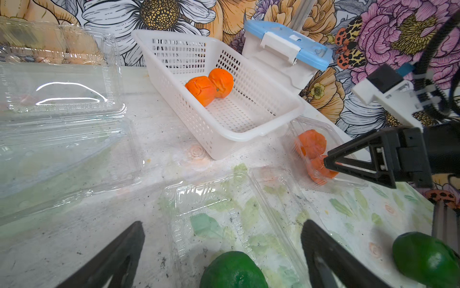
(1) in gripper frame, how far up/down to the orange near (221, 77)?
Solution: 3 cm up.
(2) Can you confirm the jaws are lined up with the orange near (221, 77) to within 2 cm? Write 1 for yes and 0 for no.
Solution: 0
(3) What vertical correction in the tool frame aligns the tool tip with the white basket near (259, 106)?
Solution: 4 cm down.
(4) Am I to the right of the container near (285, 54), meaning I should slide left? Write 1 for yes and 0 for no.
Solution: 0
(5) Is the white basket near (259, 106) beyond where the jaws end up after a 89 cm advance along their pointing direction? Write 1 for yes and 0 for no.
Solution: 0
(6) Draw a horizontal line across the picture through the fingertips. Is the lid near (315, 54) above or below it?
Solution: Above.
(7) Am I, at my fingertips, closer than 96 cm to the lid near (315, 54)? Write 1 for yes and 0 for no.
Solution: 1
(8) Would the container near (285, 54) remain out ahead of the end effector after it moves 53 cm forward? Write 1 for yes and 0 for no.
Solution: 0
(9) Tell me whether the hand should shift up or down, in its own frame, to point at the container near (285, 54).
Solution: Up.
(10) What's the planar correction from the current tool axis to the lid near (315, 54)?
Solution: 22 cm to the right, then 8 cm up.
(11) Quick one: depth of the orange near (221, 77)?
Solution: 42 cm.
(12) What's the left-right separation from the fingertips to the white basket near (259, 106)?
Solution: 10 cm to the right.
